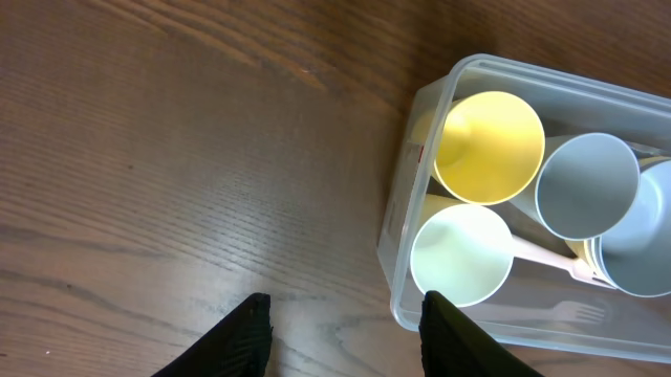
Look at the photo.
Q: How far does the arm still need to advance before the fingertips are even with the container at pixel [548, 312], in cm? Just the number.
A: 19.5
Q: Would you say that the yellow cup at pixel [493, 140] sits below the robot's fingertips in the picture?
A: no
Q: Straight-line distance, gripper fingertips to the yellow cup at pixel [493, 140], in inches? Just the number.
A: 8.9
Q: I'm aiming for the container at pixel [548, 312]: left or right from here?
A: right
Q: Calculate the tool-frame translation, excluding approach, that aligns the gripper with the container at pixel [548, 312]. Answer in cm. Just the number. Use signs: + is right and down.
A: (22.5, 20.5)
